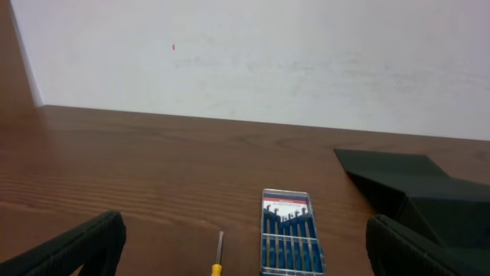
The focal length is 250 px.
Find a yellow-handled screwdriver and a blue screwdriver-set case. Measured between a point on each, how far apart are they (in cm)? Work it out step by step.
Yellow-handled screwdriver: pixel (218, 260), depth ≈ 28.2 cm
Blue screwdriver-set case: pixel (292, 252), depth ≈ 28.1 cm
Offset across the image ≈ 8.4 cm
Depth offset = 28.2 − 28.1 = 0.1 cm
Total distance = √(offset across the image² + depth offset²) = √(8.4² + 0.1²) = 8.4 cm
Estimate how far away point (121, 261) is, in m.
0.275
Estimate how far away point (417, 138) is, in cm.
59.6
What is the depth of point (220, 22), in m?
0.532
